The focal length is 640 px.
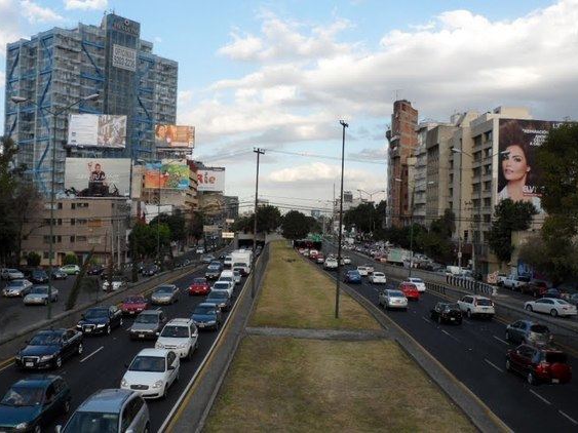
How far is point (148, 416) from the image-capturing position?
15.7m

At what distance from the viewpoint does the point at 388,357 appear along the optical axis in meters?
27.5

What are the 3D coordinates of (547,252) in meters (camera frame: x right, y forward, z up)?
(24.17, 59.66, -3.41)

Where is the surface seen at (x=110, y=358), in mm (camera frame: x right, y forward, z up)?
(-7554, 26824, -6013)

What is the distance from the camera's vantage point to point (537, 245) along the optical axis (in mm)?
66861

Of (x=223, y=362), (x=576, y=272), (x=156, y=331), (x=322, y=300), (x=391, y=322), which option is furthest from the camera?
(x=576, y=272)

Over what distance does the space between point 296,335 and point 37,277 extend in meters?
41.0

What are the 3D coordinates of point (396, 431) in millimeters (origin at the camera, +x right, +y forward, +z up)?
(2845, 16823, -5681)

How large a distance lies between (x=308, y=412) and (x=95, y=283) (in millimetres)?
31006

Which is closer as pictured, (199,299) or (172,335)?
(172,335)

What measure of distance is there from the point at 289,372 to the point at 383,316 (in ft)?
59.7

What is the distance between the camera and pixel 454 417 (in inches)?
724

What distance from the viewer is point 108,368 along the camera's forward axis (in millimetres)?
24579

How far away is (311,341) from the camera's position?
1230 inches

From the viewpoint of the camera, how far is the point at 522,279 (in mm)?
72615

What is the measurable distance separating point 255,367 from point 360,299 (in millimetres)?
26659

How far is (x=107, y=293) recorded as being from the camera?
50.2 m

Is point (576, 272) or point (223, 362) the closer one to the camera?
point (223, 362)

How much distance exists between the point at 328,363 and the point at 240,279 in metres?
42.7

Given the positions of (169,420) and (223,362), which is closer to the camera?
(169,420)

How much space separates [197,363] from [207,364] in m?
0.65

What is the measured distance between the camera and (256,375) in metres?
23.3

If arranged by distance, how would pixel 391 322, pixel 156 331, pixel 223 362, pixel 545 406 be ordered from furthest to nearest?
pixel 391 322
pixel 156 331
pixel 223 362
pixel 545 406
